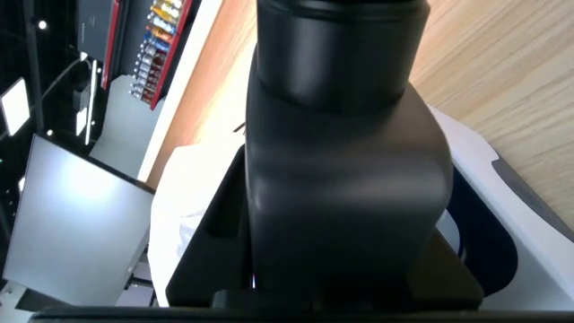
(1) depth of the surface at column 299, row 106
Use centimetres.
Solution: 6.2
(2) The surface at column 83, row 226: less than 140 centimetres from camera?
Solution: Yep
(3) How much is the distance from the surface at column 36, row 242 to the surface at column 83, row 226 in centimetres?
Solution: 13.9
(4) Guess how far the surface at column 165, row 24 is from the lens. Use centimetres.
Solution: 204.3
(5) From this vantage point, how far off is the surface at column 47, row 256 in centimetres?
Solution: 69.2
